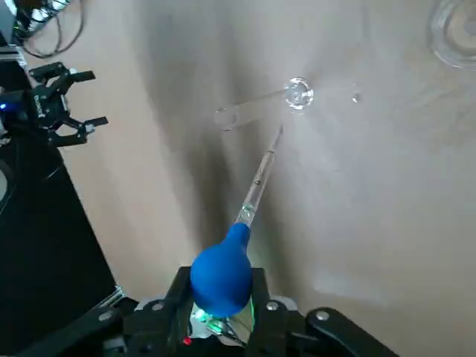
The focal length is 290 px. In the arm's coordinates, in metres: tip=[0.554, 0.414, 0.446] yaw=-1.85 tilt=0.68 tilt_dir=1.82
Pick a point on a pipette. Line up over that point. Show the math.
Pipette: at (254, 191)
Where the gripper would land: (383, 119)
Gap right in the image ≈ -0.037 m
Gap up in the image ≈ 0.005 m (measured parallel to the ground, though from here the point appears below the landing spot)
Image right, in the arm's axes = (cos(yaw), sin(yaw)) = (cos(-1.85), sin(-1.85)) = (-0.276, -0.961)
Image up, in the arm's axes = (-sin(yaw), cos(yaw)) = (0.961, -0.276)
Move = gap right × image right + gap up × image up = -0.037 × (-0.276, -0.961) + 0.005 × (0.961, -0.276) = (0.015, 0.034) m
Target = tip + move = (0.554, 0.414) + (0.015, 0.034) = (0.569, 0.448) m
Length of the move = √(0.015² + 0.034²) = 0.037 m
Lined up already (within 0.02 m)? 0.037 ≥ 0.02, so no
